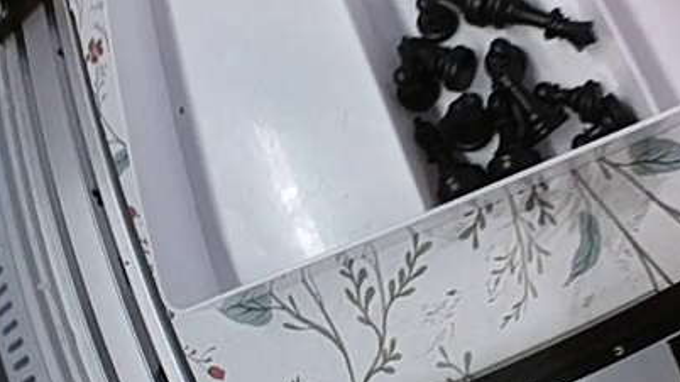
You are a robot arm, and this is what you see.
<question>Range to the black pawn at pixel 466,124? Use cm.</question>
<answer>20.0 centimetres</answer>
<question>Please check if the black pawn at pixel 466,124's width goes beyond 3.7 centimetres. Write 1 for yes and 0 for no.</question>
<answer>0</answer>
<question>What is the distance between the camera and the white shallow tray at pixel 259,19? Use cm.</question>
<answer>24.4 centimetres</answer>
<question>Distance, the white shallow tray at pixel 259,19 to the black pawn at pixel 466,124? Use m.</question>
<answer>0.109 metres</answer>
